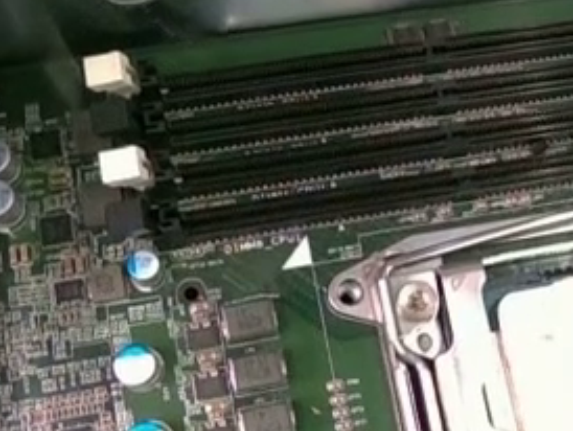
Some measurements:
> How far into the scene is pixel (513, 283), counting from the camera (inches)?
6.7
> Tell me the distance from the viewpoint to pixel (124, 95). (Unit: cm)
17.2
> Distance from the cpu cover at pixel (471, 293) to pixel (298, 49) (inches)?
2.6
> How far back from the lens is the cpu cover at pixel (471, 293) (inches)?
6.6
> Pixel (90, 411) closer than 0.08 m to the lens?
No
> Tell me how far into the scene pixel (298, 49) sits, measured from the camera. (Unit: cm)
18.8
